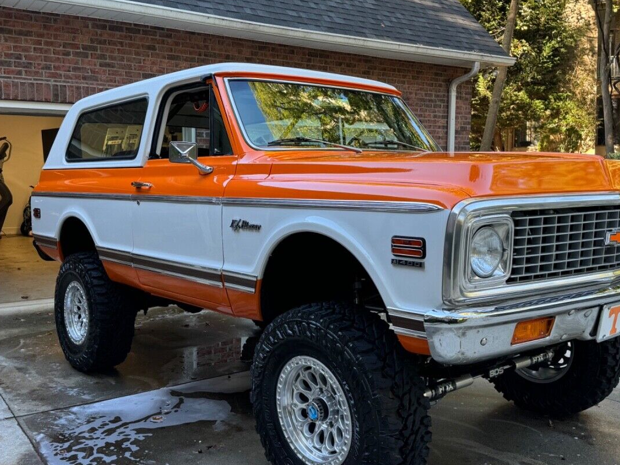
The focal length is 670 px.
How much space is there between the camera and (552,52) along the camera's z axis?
74.2ft

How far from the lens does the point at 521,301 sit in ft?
8.88

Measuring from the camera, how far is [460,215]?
8.16 feet

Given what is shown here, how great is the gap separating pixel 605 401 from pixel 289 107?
286 cm

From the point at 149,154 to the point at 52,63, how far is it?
4083 millimetres

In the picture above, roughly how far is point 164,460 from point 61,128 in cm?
317

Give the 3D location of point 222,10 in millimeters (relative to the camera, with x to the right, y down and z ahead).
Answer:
(-1077, -2733, 8125)

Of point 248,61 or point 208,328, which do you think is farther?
point 248,61

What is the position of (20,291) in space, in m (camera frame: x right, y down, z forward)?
(-3.56, 0.72, 8.18)

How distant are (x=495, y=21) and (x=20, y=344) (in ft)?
66.7

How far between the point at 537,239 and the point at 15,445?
297 centimetres

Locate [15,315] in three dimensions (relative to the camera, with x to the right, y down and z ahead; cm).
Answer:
(-304, 86, 690)

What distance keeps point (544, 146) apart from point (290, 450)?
22192mm

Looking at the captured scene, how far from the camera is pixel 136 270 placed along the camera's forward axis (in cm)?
440

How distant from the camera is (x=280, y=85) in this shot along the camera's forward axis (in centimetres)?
404

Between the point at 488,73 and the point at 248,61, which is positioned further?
the point at 488,73

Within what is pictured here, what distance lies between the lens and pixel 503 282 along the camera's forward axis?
2.68m

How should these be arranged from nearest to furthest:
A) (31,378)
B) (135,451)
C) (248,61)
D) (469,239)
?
(469,239) → (135,451) → (31,378) → (248,61)

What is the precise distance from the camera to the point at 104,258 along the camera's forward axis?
476 cm

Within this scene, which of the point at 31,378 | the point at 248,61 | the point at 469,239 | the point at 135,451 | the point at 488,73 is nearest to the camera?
the point at 469,239

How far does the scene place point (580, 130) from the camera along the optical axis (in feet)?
73.8

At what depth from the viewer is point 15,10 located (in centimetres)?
733

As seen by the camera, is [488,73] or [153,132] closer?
[153,132]
